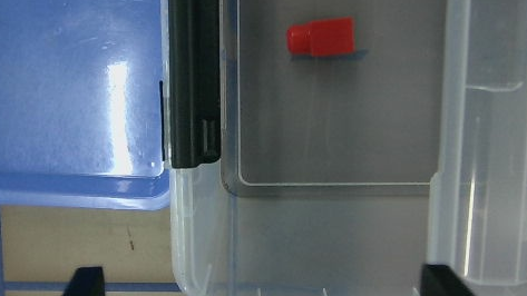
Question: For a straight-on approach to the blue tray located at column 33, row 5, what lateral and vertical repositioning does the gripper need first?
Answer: 195 millimeters left; 99 millimeters up

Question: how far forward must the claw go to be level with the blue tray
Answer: 343 millimeters

